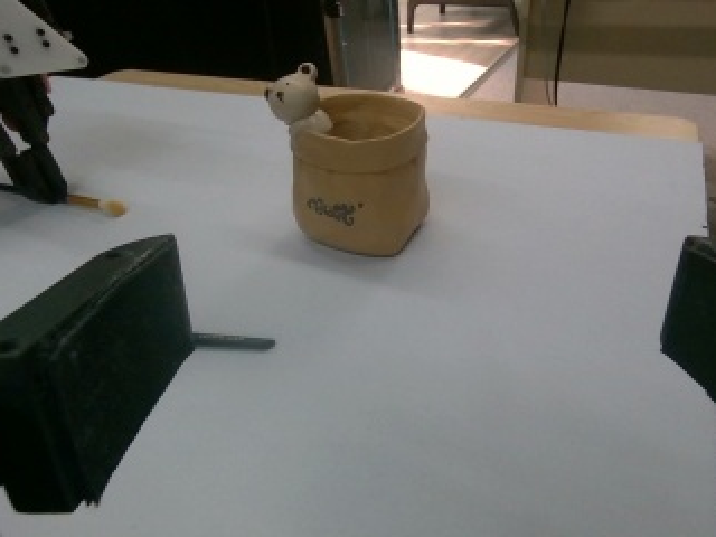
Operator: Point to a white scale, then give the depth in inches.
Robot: No white scale in this image
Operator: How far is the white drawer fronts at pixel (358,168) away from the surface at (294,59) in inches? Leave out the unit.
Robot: Not in this picture
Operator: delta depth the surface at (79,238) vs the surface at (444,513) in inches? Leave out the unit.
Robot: 7.4
